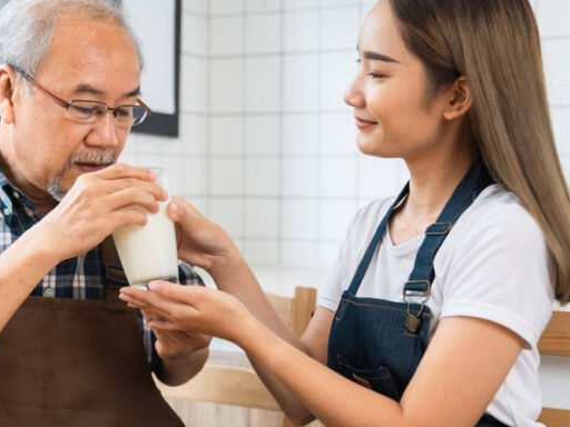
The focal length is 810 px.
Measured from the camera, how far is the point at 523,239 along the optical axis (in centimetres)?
115

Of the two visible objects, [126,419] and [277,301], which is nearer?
[126,419]

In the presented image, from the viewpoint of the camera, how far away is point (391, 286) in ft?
4.32

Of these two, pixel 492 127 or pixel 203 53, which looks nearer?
pixel 492 127

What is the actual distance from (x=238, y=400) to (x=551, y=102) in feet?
5.54

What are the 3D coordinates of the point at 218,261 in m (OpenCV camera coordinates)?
(-0.12, 0.09, 1.43)

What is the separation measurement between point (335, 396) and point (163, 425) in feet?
1.28

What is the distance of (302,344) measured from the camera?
1.43m

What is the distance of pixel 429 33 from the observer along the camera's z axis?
1.20 metres

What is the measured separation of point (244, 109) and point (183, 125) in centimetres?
26

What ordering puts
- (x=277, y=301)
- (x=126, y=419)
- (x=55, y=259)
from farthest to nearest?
(x=277, y=301), (x=126, y=419), (x=55, y=259)

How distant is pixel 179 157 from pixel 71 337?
69.8 inches

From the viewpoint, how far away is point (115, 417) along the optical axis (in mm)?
1324

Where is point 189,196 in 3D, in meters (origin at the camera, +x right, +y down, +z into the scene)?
(-0.37, -0.07, 3.12)

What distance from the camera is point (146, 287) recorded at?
116 cm

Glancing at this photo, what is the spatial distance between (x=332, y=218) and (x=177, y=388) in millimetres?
1557

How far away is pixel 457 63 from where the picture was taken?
3.96 ft

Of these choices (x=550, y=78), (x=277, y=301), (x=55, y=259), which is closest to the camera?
(x=55, y=259)

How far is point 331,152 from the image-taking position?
3.02m

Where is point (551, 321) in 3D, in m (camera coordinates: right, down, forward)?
(0.45, 0.18, 1.39)

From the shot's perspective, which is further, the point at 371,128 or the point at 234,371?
the point at 234,371

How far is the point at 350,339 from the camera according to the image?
4.31ft

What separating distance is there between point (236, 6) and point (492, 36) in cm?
207
